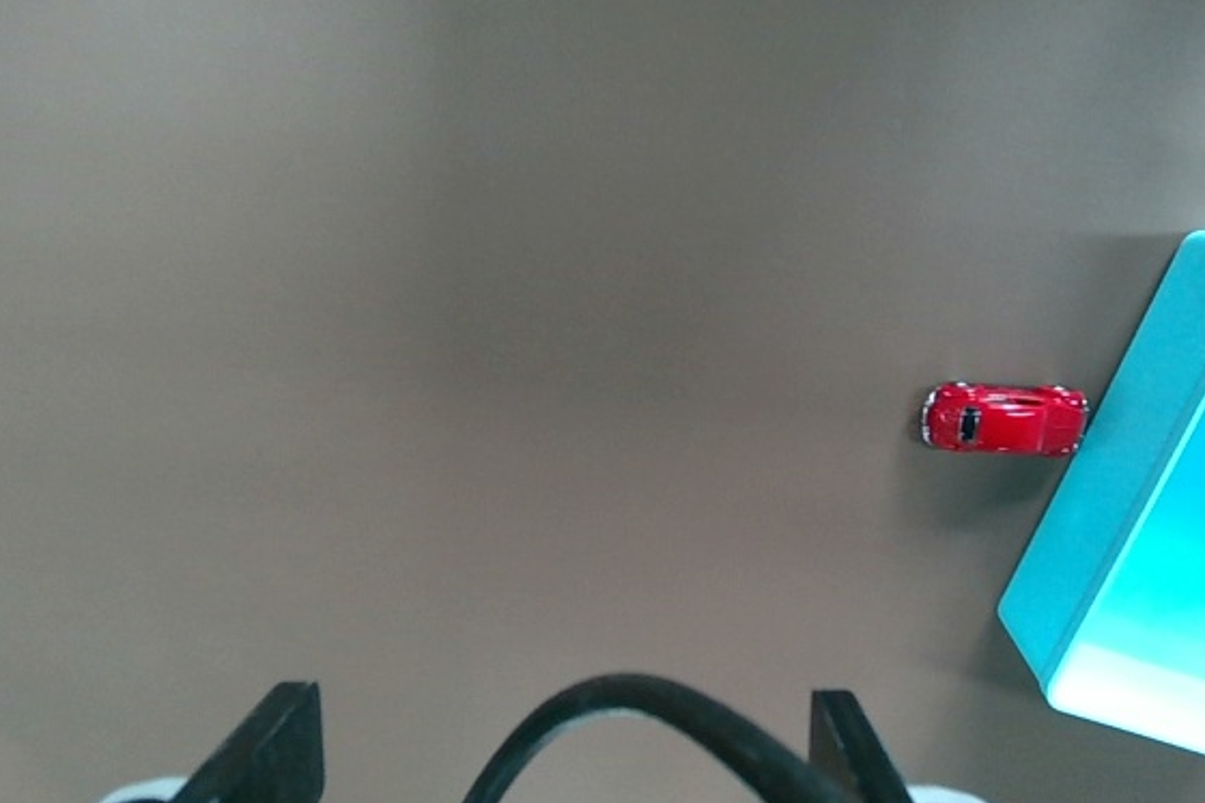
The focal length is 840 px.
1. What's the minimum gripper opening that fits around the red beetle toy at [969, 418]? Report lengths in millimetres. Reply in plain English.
Width-wise, the red beetle toy at [969, 418] comes in at 42 millimetres.
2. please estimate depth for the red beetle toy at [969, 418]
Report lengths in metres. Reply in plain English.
The red beetle toy at [969, 418] lies at roughly 0.535 metres from the camera.
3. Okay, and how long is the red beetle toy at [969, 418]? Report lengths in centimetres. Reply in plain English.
Lengthwise, the red beetle toy at [969, 418] comes in at around 10.2 centimetres.
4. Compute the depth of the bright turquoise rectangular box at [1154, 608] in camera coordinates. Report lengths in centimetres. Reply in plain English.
The bright turquoise rectangular box at [1154, 608] lies at roughly 60.1 centimetres from the camera.
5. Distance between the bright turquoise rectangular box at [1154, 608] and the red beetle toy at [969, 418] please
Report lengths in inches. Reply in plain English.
The actual distance between the bright turquoise rectangular box at [1154, 608] and the red beetle toy at [969, 418] is close to 8.8 inches.
